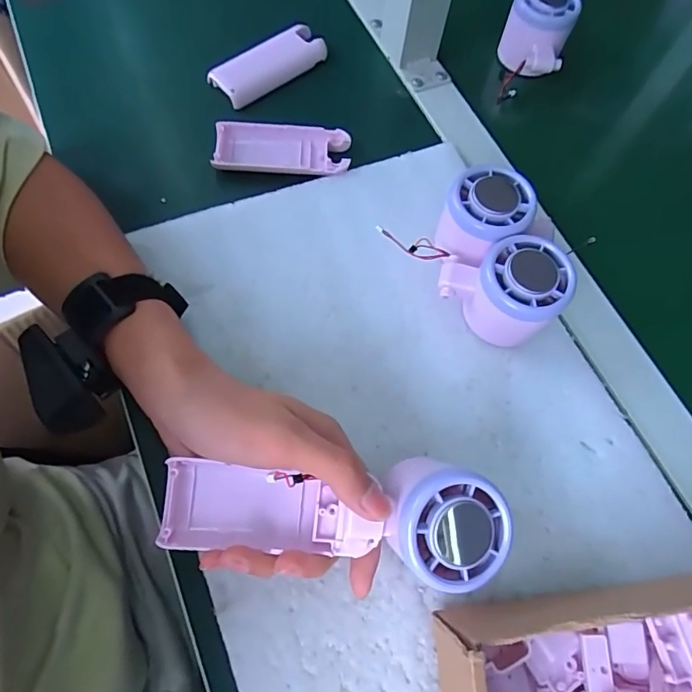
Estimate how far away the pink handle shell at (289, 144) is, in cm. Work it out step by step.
Edges: (214, 151), (350, 160)
True size: about 10.7 cm
Apparent size = sqrt((350 - 214)^2 + (160 - 151)^2) = 136 px
Focal length: about 480 px
Depth = focal length * true size / apparent size = 480 * 10.7 / 136 = 37.8 cm
